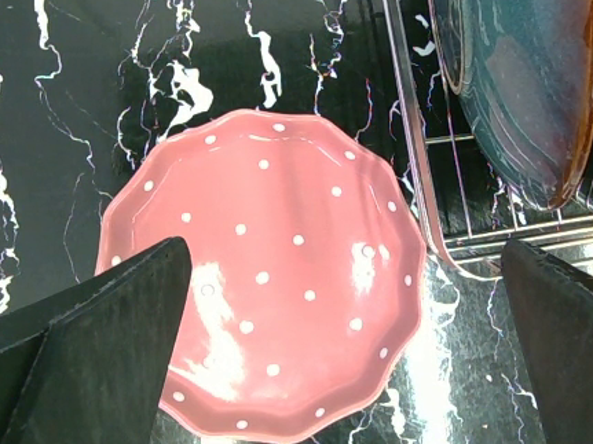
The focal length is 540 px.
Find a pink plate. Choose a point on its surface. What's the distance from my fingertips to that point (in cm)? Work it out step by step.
Where the fingertips would meet: pixel (350, 252), depth ~ 14.9 cm
Pink plate: pixel (292, 217), depth ~ 33.6 cm
Ahead = object depth - fingertip depth = 33.6 - 14.9 = 18.7 cm
Right of the fingertips ~ -3.8 cm
Down from the fingertips ~ 0.3 cm
Straight-line distance = sqrt(ahead**2 + right**2 + down**2) = sqrt(18.7**2 + (-3.8)**2 + 0.3**2) = 19.1 cm
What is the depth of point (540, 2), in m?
0.18
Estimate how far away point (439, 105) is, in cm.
36.5
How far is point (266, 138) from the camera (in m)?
0.34
